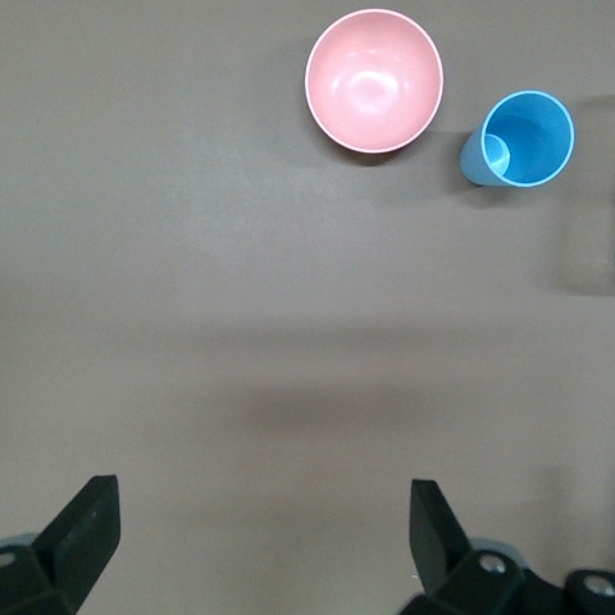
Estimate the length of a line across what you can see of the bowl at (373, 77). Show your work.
True span ≈ 13.6 cm
Edges: (305, 81), (442, 81)
Span in pixels = 442 − 305 = 137 px
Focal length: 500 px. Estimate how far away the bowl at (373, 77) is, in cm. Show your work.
Depth = focal length × true span ÷ span in pixels = 500 × 13.6 ÷ 137 = 49.6 cm
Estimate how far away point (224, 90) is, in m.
0.535
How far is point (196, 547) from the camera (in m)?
0.601
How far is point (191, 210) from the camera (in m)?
0.550
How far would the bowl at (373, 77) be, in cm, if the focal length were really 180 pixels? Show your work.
Depth = focal length × true span ÷ span in pixels = 180 × 13.6 ÷ 137 = 17.9 cm
